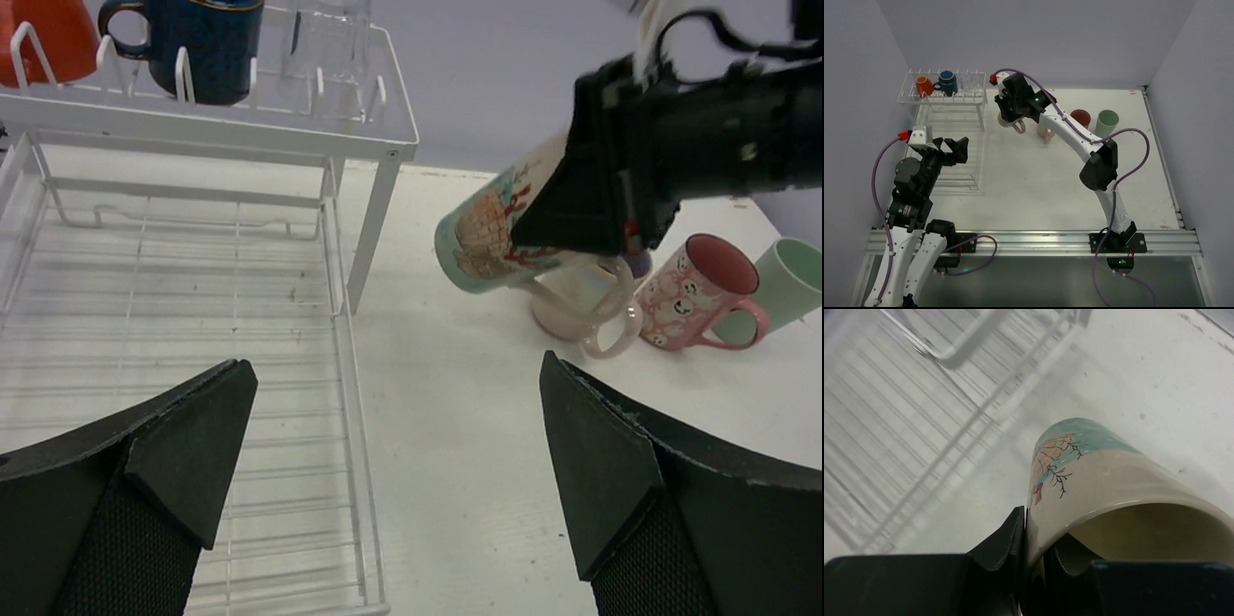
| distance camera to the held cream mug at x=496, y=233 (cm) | 35.4 |
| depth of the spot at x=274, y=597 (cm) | 35.5 |
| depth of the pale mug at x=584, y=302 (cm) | 51.4 |
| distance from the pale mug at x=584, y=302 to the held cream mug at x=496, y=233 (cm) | 20.2 |
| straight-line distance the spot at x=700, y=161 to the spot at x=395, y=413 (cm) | 32.4 |
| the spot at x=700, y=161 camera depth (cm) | 23.6 |
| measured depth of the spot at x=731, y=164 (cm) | 22.8 |
